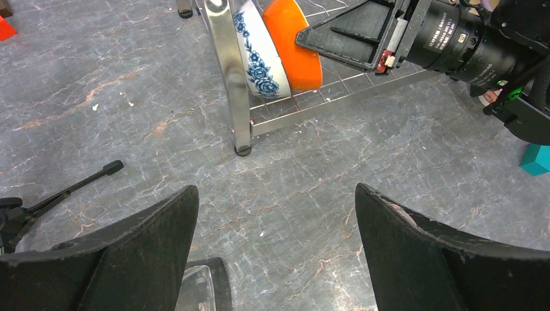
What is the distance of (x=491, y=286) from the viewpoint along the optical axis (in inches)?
2.15

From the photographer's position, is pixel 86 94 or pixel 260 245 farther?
pixel 86 94

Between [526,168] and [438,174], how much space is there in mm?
140

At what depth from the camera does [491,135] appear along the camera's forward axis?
0.433 meters

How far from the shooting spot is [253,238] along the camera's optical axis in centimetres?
34.4

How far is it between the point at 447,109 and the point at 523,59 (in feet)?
0.672

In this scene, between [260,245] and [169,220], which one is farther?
[260,245]

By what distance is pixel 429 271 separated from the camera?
0.248ft

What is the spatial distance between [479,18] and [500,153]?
26.4 cm

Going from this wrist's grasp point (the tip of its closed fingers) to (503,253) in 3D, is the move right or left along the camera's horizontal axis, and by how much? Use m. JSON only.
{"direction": "right", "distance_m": 0.051}

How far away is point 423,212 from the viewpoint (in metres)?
0.378

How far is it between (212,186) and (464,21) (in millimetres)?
318

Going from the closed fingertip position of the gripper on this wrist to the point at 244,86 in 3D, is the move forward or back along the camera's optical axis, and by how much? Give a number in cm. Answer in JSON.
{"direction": "forward", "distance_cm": 10.4}

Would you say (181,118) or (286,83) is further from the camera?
(181,118)

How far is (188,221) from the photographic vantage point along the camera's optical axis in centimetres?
13.2

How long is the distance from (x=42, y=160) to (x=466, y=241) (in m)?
0.449

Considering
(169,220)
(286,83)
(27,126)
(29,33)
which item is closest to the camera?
(169,220)

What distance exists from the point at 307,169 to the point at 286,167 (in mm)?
28

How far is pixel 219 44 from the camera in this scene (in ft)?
0.729

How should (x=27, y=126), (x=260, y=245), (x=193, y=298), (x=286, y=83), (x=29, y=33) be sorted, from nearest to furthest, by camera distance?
(x=193, y=298), (x=286, y=83), (x=260, y=245), (x=27, y=126), (x=29, y=33)

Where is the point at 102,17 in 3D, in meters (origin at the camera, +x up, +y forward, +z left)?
(0.222, 0.442, 0.282)

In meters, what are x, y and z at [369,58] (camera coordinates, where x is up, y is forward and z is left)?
(0.093, 0.266, -0.086)

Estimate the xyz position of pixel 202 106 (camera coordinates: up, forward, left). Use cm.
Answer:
(7.2, 40.2, 11.1)

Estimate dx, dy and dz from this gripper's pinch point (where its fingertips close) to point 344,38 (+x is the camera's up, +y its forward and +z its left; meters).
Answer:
(0.132, 0.118, -0.064)

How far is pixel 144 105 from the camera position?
39.4 centimetres

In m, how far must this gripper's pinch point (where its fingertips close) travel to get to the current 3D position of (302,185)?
0.229

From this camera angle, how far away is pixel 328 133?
0.407 metres
